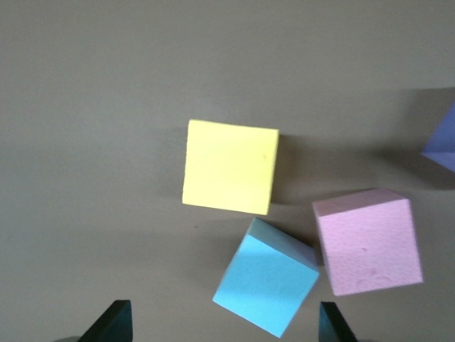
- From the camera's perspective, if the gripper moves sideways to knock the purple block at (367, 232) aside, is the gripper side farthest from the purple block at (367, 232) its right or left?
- Left
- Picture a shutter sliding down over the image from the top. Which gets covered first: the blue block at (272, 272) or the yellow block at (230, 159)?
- The yellow block
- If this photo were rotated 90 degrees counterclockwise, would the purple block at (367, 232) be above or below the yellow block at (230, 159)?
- Above
